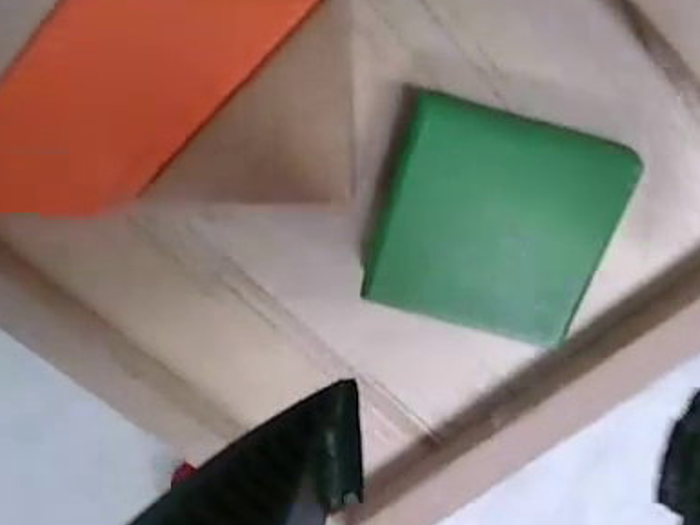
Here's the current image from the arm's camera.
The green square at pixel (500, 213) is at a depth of 13 cm.
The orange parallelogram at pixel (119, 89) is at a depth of 12 cm.
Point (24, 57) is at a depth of 12 cm.
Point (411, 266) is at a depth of 13 cm.
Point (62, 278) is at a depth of 15 cm.
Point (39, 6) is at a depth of 12 cm.
